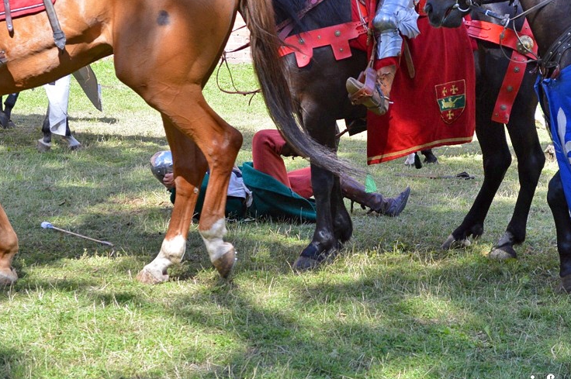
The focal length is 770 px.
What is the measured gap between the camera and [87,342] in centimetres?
356

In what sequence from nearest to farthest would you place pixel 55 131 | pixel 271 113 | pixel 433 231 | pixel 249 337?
pixel 249 337 → pixel 271 113 → pixel 433 231 → pixel 55 131

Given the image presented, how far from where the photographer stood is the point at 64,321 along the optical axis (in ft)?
12.5

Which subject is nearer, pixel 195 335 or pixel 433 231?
pixel 195 335

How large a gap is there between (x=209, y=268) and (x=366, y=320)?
49.2 inches

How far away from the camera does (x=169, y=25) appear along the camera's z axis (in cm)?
414

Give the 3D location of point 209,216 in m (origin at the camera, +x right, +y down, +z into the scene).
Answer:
(-0.42, 0.15, 4.29)

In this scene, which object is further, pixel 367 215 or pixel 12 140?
pixel 12 140

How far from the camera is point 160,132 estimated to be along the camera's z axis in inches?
420

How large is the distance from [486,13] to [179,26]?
2.05 metres

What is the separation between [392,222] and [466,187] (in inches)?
70.5

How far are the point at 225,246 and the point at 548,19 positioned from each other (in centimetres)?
217

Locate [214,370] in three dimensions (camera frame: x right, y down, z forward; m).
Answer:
(-0.31, 0.78, 3.31)

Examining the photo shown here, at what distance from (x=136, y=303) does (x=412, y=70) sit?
2.20 metres

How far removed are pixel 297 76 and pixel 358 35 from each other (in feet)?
1.49

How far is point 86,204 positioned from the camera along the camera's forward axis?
6.70 meters

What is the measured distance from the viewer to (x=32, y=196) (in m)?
6.93

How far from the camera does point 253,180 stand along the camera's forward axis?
20.3 feet

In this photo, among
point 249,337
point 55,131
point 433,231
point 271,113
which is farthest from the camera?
point 55,131

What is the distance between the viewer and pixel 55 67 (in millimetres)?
4291

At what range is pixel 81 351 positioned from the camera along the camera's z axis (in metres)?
3.47

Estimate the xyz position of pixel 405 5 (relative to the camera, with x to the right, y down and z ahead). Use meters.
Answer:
(0.72, -1.10, 4.56)

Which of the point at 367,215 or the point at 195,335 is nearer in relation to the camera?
the point at 195,335
